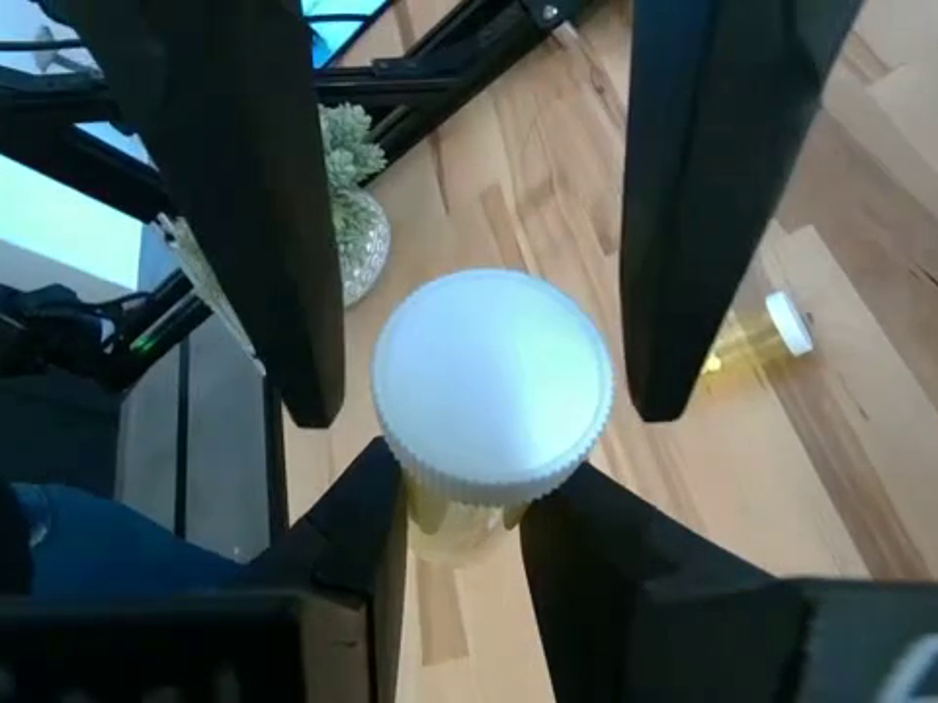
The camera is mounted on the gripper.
Prompt: Confirm or deny: the white cap at 493,364 is wider than 1 centimetre.
Response: Yes

Prompt: What is the depth value of the white cap at 493,364? Use centimeters. Leave out the unit.
Response: 6.9

